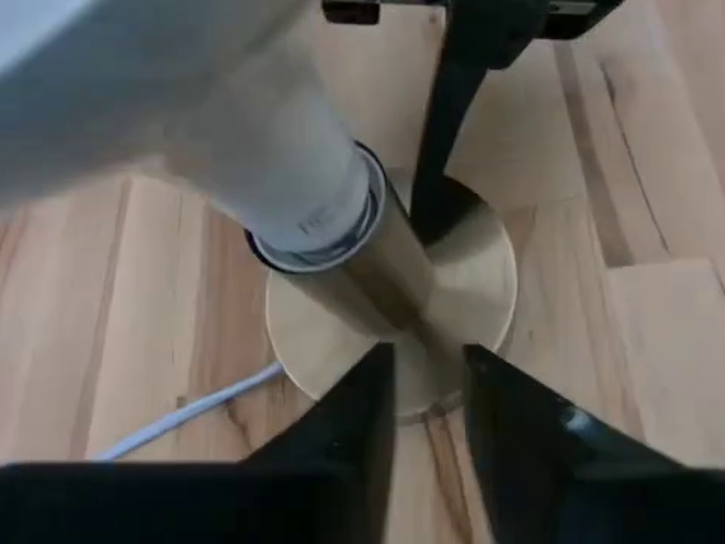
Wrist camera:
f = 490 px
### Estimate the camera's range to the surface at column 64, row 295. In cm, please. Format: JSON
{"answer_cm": 25.1}

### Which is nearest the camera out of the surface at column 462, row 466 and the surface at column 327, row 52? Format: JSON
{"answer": "surface at column 462, row 466"}

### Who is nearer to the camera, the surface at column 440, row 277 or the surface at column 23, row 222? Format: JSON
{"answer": "surface at column 440, row 277"}

